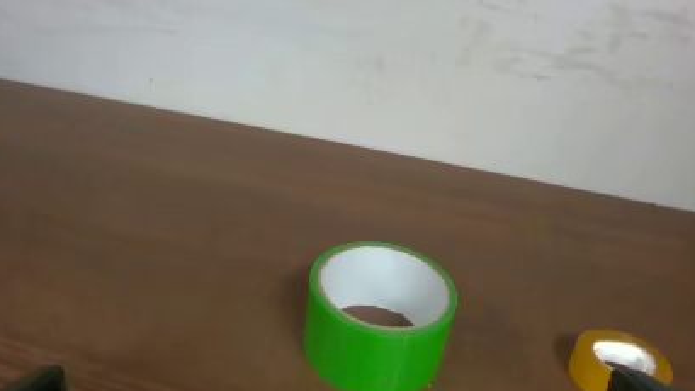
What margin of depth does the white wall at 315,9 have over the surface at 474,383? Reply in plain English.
Around 24.0 cm deeper.
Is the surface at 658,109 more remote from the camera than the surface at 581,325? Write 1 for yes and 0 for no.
1
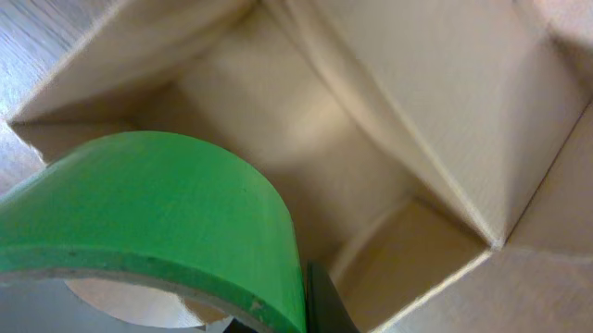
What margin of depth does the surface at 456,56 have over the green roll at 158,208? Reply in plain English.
Around 8.3 cm deeper.
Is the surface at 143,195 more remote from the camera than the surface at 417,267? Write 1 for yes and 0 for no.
0
